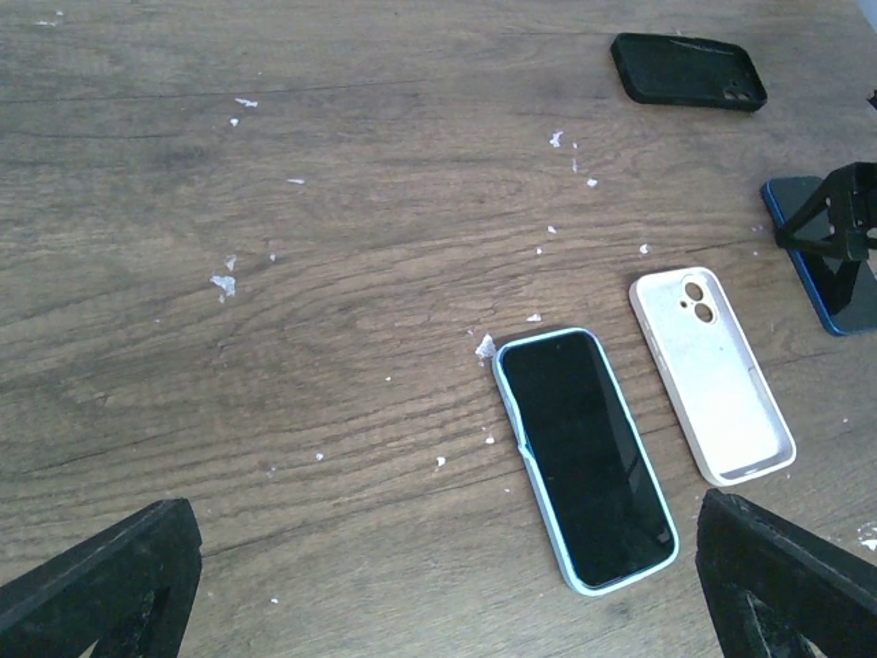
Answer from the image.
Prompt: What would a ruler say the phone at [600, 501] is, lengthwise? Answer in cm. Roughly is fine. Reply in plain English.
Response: In real life, the phone at [600, 501] is about 15cm long.

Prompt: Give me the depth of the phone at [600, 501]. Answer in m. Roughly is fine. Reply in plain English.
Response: The depth of the phone at [600, 501] is 0.31m.

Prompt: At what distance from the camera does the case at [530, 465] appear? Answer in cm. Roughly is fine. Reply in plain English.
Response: The estimated depth of the case at [530, 465] from the camera is 31cm.

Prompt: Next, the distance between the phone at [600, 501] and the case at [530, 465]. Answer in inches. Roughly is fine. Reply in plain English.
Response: The 3D distance between the phone at [600, 501] and the case at [530, 465] comes to 2in.

